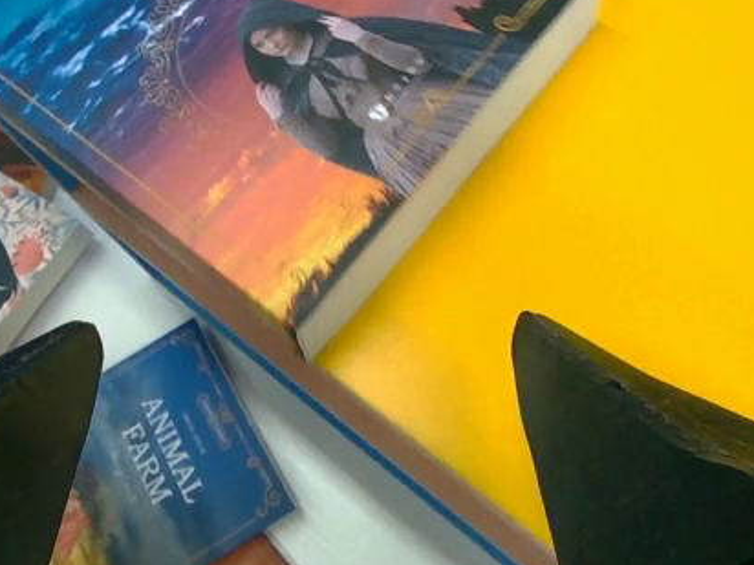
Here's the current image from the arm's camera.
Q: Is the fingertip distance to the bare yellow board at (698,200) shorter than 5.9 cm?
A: no
